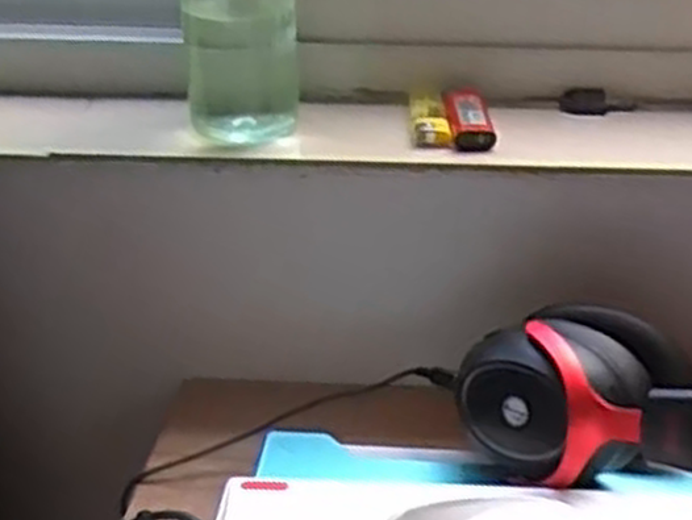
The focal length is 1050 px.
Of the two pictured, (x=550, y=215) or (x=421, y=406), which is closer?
(x=421, y=406)

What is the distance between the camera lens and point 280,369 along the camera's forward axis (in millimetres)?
716

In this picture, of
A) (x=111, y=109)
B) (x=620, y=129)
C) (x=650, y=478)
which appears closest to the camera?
(x=650, y=478)

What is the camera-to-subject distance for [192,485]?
1.996ft

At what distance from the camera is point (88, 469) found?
2.329 ft

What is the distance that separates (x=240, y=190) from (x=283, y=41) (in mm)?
96

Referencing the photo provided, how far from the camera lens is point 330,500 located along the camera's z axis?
526 millimetres

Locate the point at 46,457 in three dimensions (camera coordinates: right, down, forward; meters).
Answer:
(-0.198, 0.131, 0.716)

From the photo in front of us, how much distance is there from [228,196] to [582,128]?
22.9 centimetres

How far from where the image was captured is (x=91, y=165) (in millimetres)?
640

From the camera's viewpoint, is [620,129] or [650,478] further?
[620,129]

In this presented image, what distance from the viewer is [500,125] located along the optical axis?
664mm

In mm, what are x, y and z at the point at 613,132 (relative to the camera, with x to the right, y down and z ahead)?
(169, -81, 653)

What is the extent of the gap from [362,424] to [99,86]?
30.7 centimetres

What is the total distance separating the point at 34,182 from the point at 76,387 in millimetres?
143

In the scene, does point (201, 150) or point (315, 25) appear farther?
point (315, 25)

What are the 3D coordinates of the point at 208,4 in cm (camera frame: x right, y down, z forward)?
(-8.1, -15.1, 62.0)

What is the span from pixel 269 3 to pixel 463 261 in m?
0.208

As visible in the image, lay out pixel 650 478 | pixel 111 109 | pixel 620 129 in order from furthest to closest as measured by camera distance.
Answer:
pixel 111 109 → pixel 620 129 → pixel 650 478

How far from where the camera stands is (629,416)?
0.482 meters

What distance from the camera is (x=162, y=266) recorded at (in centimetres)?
66.6

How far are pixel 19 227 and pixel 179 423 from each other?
15.7 cm

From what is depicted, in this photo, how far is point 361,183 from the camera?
63.8cm
